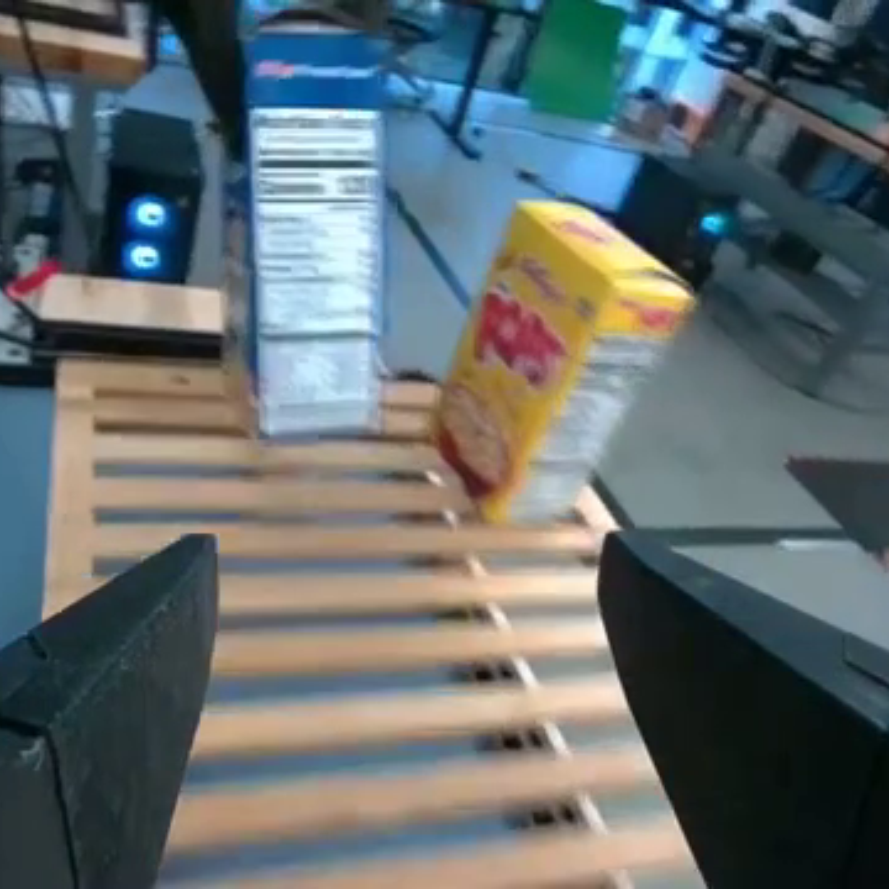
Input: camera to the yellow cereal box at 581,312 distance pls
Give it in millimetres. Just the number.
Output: 303
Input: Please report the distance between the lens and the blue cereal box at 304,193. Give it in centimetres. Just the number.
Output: 25.9
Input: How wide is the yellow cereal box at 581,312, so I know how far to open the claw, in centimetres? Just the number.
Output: 8.0
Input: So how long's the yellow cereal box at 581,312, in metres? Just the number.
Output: 0.125
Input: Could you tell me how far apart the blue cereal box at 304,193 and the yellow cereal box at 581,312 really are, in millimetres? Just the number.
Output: 115
